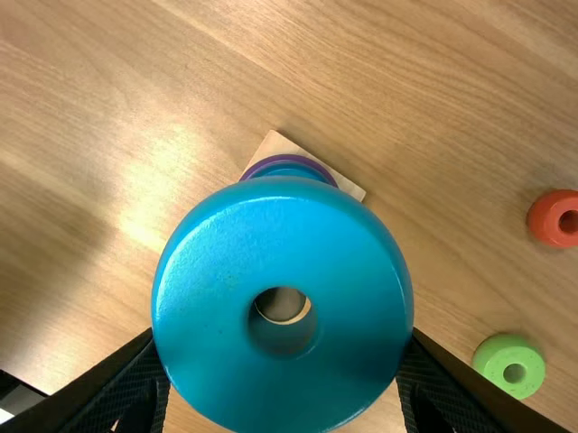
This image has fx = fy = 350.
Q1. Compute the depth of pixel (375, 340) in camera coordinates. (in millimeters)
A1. 77mm

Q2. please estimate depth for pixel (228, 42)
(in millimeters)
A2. 255mm

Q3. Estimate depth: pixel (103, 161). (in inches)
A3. 10.8in

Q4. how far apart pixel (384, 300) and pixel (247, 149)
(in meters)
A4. 0.213m

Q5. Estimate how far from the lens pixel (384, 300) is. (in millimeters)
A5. 75mm

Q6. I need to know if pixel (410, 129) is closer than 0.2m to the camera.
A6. no

